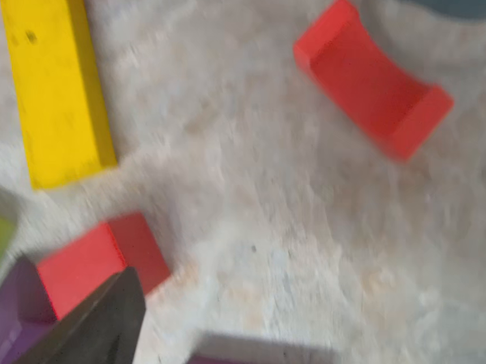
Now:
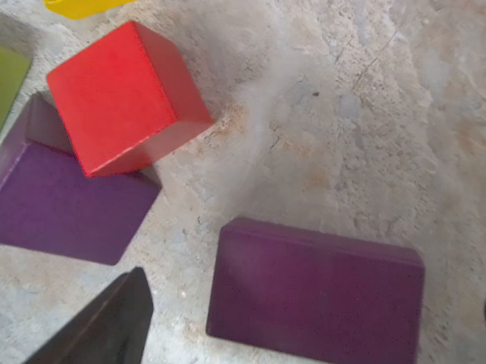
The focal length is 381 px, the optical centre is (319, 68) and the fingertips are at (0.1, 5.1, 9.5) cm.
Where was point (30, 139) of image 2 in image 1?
[23, 317]
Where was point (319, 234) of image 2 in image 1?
out of view
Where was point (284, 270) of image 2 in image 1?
out of view
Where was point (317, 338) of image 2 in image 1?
out of view
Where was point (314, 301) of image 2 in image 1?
out of view
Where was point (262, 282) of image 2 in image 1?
out of view
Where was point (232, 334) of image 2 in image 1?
out of view
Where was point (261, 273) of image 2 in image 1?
out of view
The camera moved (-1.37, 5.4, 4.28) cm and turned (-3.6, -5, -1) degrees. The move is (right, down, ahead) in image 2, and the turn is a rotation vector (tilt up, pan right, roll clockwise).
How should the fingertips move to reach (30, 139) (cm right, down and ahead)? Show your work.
Same point in image 1: (23, 317)
Lens distortion: small, but non-square pixels can throw off triangulation
Depth ≈ 10.6 cm
Right of the camera ≈ -8.1 cm
Down from the camera ≈ 1.8 cm
From the fingertips = (right, down, depth) - fingertips = (-8.1, 1.8, 10.6) - (0.1, 5.1, 9.5) = (-8.2, -3.3, 1.1) cm
Between the fingers? no
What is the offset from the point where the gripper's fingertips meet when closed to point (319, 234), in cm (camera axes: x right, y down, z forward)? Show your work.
Same point in image 1: out of view, so can't triangulate
Depth ≈ 11.8 cm
Right of the camera ≈ 0.0 cm
Down from the camera ≈ 4.8 cm
From the fingertips = (right, down, depth) - fingertips = (0.0, 4.8, 11.8) - (0.1, 5.1, 9.5) = (-0.1, -0.3, 2.3) cm
Between the fingers? no
